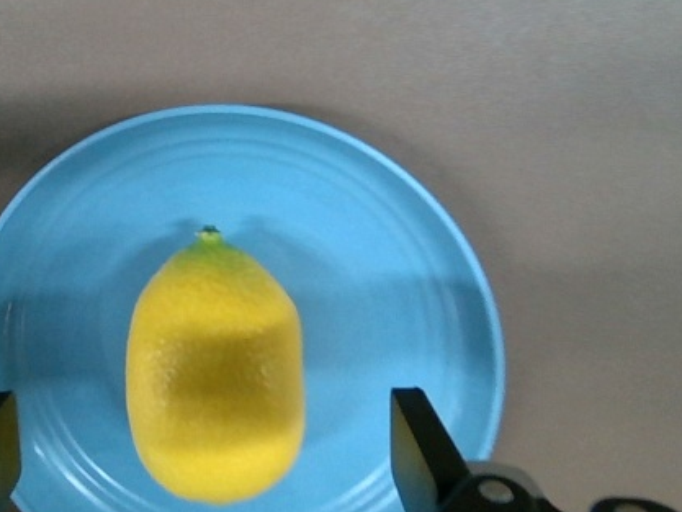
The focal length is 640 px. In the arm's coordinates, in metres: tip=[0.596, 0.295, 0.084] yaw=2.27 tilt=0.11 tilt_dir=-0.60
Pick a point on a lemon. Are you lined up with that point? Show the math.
Lemon: at (213, 363)
Spot straight below the gripper: (217, 362)
Offset right in the picture ~ -0.001 m
Offset up in the picture ~ -0.001 m
Picture right, in the arm's axes = (cos(yaw), sin(yaw)) = (cos(2.27), sin(2.27)) = (-0.644, 0.765)
Picture up, in the arm's axes = (-sin(yaw), cos(yaw)) = (-0.765, -0.644)
Move = offset right * picture right + offset up * picture up = -0.001 * (-0.644, 0.765) + (-0.001) * (-0.765, -0.644) = (0.001, 0.000) m
New position = tip + move = (0.596, 0.295) + (0.001, 0.000) = (0.597, 0.295) m
Length of the move = sqrt(0.001**2 + 0.000**2) = 0.001 m
Lined up (within 0.02 m)? 0.001 < 0.02, so yes
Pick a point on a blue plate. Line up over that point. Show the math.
Blue plate: at (408, 264)
Spot straight below the gripper: (217, 362)
Offset right in the picture ~ 0.062 m
Offset up in the picture ~ 0.016 m
Picture right, in the arm's axes = (cos(yaw), sin(yaw)) = (cos(2.27), sin(2.27)) = (-0.644, 0.765)
Picture up, in the arm's axes = (-sin(yaw), cos(yaw)) = (-0.765, -0.644)
Move = offset right * picture right + offset up * picture up = 0.062 * (-0.644, 0.765) + 0.016 * (-0.765, -0.644) = (-0.052, 0.037) m
New position = tip + move = (0.596, 0.295) + (-0.052, 0.037) = (0.544, 0.332) m
Length of the move = sqrt((-0.052)**2 + 0.037**2) = 0.064 m
Already lined up (within 0.02 m)? 0.064 >= 0.02, so no
